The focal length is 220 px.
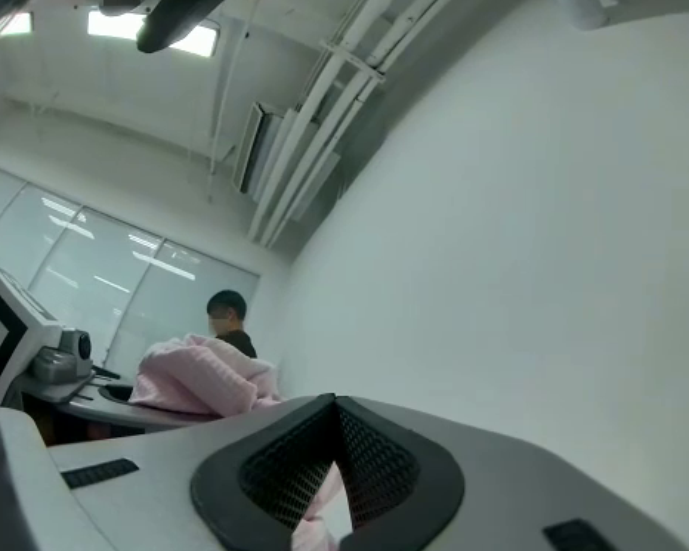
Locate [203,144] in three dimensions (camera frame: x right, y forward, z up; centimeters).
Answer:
(-154.1, 202.2, 147.2)

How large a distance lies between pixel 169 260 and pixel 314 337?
1685 millimetres

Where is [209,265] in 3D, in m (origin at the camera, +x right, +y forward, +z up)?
(-1.301, 1.949, 0.108)

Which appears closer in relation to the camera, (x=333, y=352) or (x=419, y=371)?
(x=419, y=371)

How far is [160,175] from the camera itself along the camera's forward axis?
1970mm

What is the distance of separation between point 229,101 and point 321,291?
2.018 metres

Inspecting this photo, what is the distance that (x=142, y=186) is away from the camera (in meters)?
1.826

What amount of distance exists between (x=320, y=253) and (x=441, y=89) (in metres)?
1.228

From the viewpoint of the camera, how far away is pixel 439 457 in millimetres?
53

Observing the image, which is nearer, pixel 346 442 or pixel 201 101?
pixel 346 442

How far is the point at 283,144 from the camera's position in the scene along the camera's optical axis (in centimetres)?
149.1

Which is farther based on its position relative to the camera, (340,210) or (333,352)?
(340,210)

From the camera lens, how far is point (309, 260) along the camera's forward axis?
1.760 m

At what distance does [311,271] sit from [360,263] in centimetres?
71.2

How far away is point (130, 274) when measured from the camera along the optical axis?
1.536 meters

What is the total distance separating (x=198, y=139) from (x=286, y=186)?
1370 mm

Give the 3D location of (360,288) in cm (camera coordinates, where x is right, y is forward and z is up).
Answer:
(6.3, 89.5, -5.4)

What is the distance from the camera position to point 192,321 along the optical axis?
1.692 meters

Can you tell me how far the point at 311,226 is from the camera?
256.3cm

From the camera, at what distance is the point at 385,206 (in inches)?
38.15

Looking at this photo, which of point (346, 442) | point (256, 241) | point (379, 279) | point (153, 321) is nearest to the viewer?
point (346, 442)

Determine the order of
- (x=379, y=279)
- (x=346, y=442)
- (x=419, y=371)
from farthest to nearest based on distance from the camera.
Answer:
(x=379, y=279) > (x=419, y=371) > (x=346, y=442)

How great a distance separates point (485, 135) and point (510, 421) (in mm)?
741
